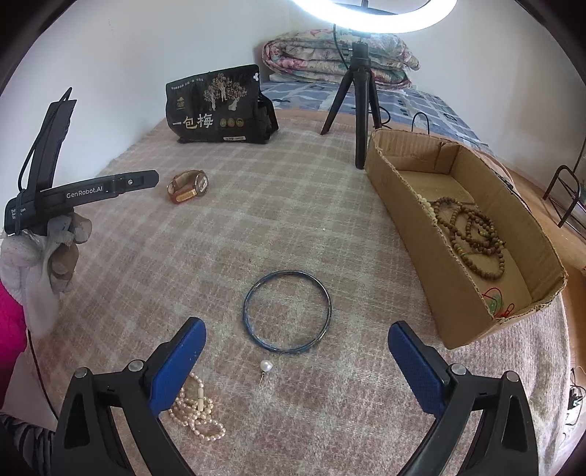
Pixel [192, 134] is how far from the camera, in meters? 0.38
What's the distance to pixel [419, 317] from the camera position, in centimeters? 16
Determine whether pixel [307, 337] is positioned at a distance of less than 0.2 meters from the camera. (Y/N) Y.
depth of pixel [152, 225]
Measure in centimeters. 24
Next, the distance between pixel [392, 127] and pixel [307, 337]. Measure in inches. 19
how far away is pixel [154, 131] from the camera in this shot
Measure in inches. 19
